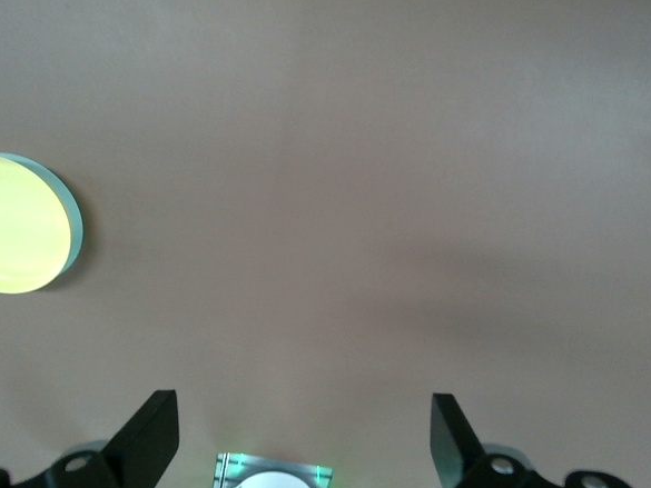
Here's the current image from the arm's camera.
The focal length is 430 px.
depth of the yellow plate at [18, 223]
Answer in a sentence.

The distance between the lens and the yellow plate at [18, 223] is 22.8 inches.

Depth estimate for the spot at pixel [218, 276], please. Answer in a sentence.

Seen from the camera, the spot at pixel [218, 276] lies at a depth of 24.6 inches.

Estimate depth: the spot at pixel [9, 127]. Answer in a sentence.

The z-distance from the camera to the spot at pixel [9, 127] is 22.4 inches.

what is distance of the spot at pixel [204, 299] to the camera
Answer in a sentence.

The camera depth at the spot at pixel [204, 299] is 24.9 inches.

closer one? the spot at pixel [594, 384] / the spot at pixel [621, 22]
Answer in a sentence.

Looking at the spot at pixel [594, 384] and the spot at pixel [621, 22], what sits nearer the lens is the spot at pixel [621, 22].

